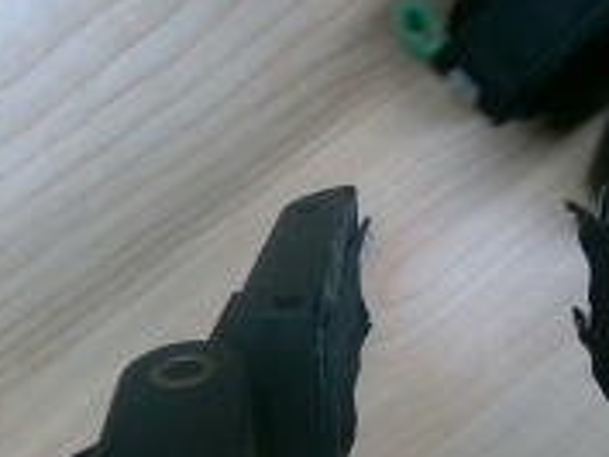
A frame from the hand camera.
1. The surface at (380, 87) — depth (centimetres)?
21.8 cm
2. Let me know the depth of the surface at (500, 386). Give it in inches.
8.7 in
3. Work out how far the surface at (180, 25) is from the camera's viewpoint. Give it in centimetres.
21.9 cm
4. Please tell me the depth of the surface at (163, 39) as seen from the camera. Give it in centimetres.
22.0 cm
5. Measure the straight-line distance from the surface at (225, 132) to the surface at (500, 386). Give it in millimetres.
111 mm
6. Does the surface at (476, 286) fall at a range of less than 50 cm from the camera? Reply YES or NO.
YES
